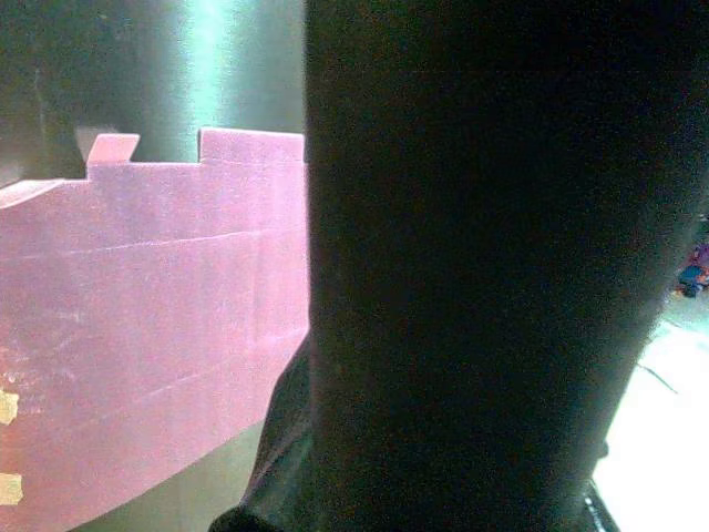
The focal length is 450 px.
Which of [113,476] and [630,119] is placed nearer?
[630,119]

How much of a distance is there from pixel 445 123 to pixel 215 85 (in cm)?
42.7

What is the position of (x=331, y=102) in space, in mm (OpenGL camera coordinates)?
(-3, 23, -65)

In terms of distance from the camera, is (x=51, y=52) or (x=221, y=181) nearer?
(x=51, y=52)

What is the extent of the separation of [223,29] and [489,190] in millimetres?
446

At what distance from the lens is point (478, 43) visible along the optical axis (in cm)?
6.1

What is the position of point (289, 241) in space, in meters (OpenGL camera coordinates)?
(-0.080, 0.024, -0.573)

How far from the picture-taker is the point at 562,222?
6.3 cm

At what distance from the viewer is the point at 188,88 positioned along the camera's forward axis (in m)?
0.414

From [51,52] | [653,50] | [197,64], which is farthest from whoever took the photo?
[197,64]

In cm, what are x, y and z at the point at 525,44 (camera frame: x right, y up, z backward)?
(2.3, 2.9, -6.1)

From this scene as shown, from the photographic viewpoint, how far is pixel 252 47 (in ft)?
1.506

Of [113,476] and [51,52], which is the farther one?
[113,476]

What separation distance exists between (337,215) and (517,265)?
2.7cm

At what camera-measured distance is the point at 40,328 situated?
366 mm

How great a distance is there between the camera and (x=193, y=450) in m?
0.533

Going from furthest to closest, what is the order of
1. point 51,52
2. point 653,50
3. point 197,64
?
point 197,64 → point 51,52 → point 653,50

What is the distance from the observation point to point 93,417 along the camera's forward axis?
422mm

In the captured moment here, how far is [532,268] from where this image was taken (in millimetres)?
64

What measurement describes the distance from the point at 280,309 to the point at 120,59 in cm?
33.6

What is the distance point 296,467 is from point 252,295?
0.485 m

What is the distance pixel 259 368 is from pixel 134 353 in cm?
18.5

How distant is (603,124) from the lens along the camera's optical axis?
0.060 metres
